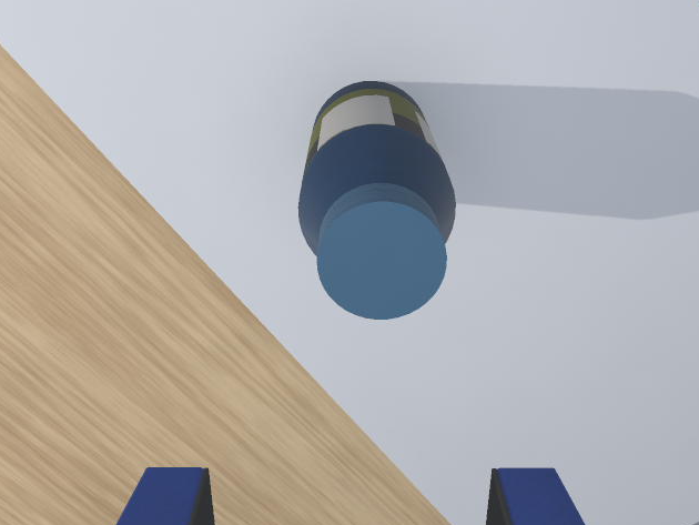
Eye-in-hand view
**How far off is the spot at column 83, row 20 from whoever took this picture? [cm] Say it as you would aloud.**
twenty-four centimetres

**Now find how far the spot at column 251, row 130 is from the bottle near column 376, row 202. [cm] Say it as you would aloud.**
twelve centimetres

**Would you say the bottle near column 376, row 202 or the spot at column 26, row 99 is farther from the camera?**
the spot at column 26, row 99

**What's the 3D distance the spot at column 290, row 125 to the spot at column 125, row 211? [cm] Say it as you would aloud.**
seven centimetres

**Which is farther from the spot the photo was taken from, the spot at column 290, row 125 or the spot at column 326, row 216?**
the spot at column 290, row 125

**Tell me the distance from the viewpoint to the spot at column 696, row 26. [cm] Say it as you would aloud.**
twenty-four centimetres

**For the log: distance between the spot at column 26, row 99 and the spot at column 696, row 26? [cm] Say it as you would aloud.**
twenty-four centimetres

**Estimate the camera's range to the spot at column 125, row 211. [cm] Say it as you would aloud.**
twenty-seven centimetres

